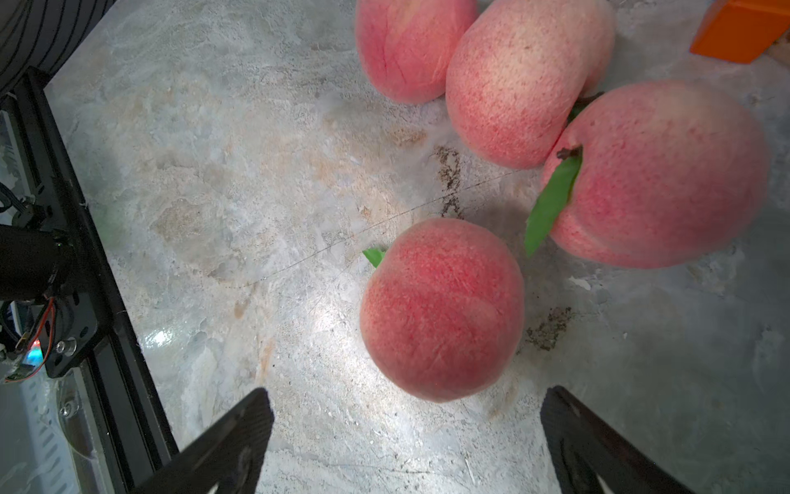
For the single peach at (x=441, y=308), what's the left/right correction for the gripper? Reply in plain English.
Seen from the wrist camera, the single peach at (x=441, y=308) is offset from the fingertips by 1.4 cm to the right.
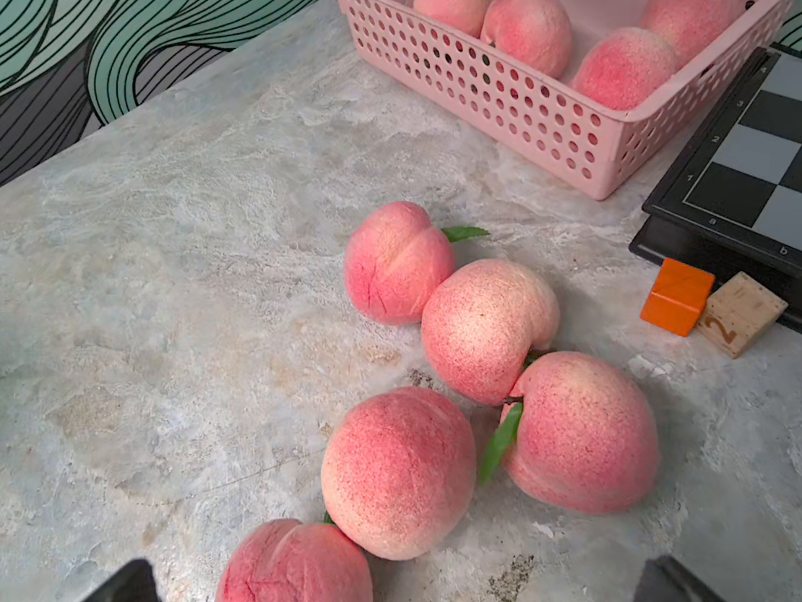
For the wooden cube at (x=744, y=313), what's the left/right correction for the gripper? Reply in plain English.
Seen from the wrist camera, the wooden cube at (x=744, y=313) is offset from the fingertips by 20.0 cm to the right.
